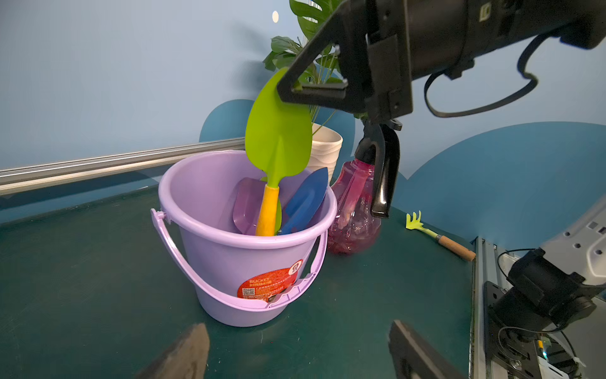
the bucket at (222, 262) distance from fingertips	129 mm
the QR code at (248, 291) separation from fingertips	151 mm
